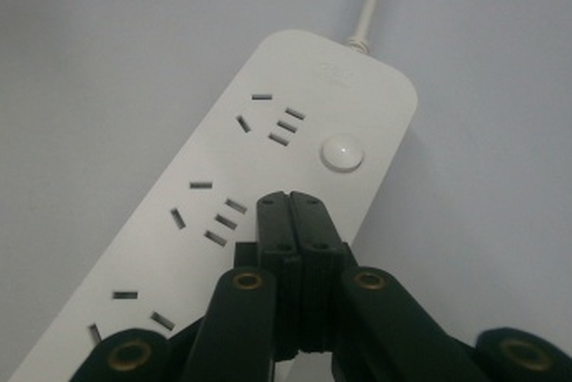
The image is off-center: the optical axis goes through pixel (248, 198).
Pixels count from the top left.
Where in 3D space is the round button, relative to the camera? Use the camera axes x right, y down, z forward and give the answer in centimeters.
(3.3, -1.8, 12.7)

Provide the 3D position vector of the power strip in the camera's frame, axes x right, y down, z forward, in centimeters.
(1.9, -2.6, 13.2)

